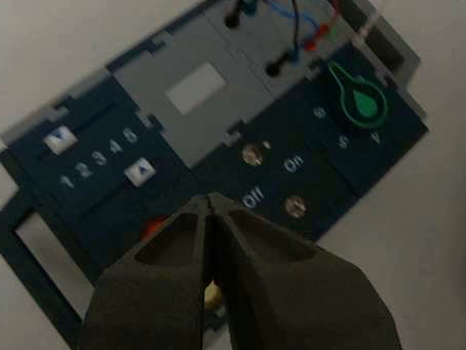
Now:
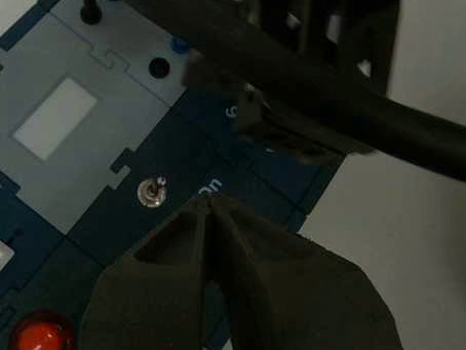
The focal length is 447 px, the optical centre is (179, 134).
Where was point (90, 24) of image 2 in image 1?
[230, 28]
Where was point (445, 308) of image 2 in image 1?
[450, 314]
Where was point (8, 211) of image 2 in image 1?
[154, 143]
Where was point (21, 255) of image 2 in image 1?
[157, 174]
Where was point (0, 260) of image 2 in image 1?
[147, 172]
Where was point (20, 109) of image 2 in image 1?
[172, 76]
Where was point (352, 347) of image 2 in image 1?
on the gripper
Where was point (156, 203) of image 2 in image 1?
[257, 162]
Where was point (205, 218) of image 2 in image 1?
on the gripper
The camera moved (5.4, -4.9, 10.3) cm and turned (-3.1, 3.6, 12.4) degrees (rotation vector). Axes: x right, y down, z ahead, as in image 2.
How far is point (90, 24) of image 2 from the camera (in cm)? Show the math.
Same point in image 1: (230, 28)
Lens distortion: small
Corrected for the turn = (230, 28) rotated by (3.1, -3.6, -12.4) degrees = (176, -3)
Shift in x = 176 - 90 = 86 px
Pixels from centre = 176 - 179 = -3 px
Depth = (focal length * move right - pixels from centre * move ahead) / shift = (447 * 5.4 - (-3) * 10.3) / 86 = (2413.8 - (-30.9)) / 86 = 2444.7 / 86 = 28.4 cm
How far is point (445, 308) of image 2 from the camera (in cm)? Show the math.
Same point in image 1: (450, 314)
Lens distortion: small
Corrected for the turn = (450, 314) rotated by (3.1, -3.6, -12.4) degrees = (437, 225)
Shift in y = 225 - 308 = -83 px
Pixels from centre = 225 - 134 = 91 px
Depth = (focal length * move down - pixels from centre * move ahead) / shift = (447 * (-4.9) - 91 * 10.3) / (-83) = (-2190.3 - 937.3) / (-83) = -3127.6 / (-83) = 37.7 cm
